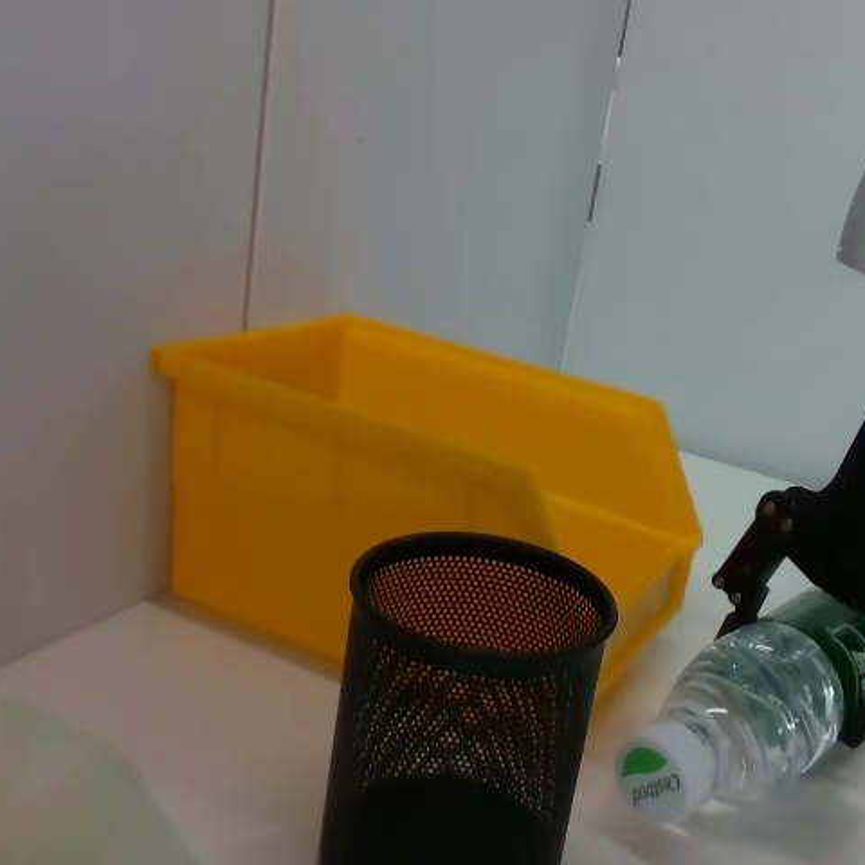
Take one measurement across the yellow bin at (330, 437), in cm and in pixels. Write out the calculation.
Real span ~ 24.0 cm
Edge pixels: (174, 471), (698, 524)
Span in the image = sqrt((698 - 174)**2 + (524 - 471)**2) = 527 px
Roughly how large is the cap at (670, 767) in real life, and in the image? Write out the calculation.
Real span ~ 3.5 cm
Edge pixels: (632, 806), (700, 738)
Span in the image = sqrt((700 - 632)**2 + (806 - 738)**2) = 96 px
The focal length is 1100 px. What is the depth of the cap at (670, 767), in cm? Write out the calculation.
Distance from the camera = focal length * real span / span in the image = 1100 * 3.5 / 96 = 40.1 cm
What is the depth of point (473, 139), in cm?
66.0
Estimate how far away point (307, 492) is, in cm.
45.6
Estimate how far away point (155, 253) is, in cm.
45.2
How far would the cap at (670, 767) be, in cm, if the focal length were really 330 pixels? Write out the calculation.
Distance from the camera = focal length * real span / span in the image = 330 * 3.5 / 96 = 12.0 cm
